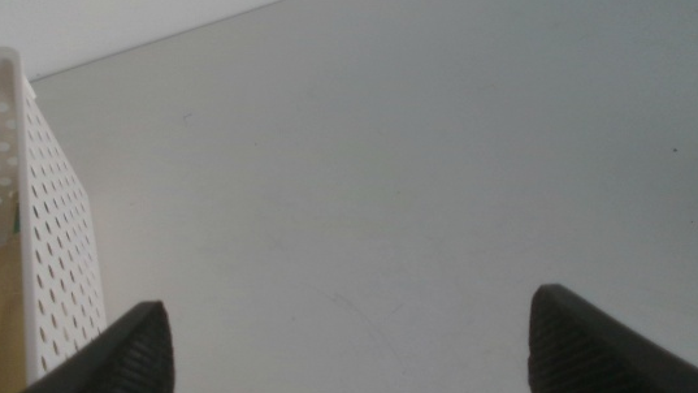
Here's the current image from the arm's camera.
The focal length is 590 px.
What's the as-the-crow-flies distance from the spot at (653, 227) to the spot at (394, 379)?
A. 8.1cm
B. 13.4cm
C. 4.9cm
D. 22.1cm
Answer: D
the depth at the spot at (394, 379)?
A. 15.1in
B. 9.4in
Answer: A
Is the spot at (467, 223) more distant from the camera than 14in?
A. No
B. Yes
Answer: B
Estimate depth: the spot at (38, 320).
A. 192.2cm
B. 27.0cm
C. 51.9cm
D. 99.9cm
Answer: B
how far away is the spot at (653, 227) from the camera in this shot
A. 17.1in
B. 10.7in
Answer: A
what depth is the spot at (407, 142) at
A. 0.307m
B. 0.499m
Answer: B
